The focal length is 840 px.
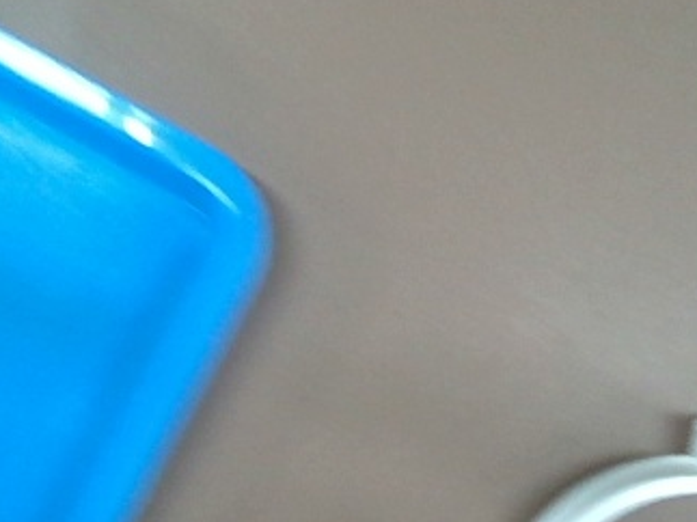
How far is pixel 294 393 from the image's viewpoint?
0.358 m

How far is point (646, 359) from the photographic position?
370 millimetres

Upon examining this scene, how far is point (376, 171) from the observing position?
14.09 inches

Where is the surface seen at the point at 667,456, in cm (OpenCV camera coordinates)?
(14.4, 8.8, 37.1)

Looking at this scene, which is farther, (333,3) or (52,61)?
(333,3)

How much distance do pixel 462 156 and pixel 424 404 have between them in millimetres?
108

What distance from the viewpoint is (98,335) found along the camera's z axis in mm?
350

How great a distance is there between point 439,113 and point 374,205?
48 millimetres

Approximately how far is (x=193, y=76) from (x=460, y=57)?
0.112m

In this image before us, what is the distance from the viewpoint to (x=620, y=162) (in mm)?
366

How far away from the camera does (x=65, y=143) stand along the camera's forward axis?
34.6 centimetres

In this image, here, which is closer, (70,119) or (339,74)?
(70,119)

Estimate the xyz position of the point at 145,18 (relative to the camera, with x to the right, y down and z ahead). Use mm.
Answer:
(-83, -98, 348)

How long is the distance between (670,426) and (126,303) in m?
0.246

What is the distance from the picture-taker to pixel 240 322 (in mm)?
355

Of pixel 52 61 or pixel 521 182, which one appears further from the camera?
pixel 521 182

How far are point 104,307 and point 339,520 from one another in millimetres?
137

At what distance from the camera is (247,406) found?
1.168ft

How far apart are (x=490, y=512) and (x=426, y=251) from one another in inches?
4.73

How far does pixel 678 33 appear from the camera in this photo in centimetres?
36.7

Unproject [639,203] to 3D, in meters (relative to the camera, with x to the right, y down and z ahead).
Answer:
(0.127, -0.025, 0.368)
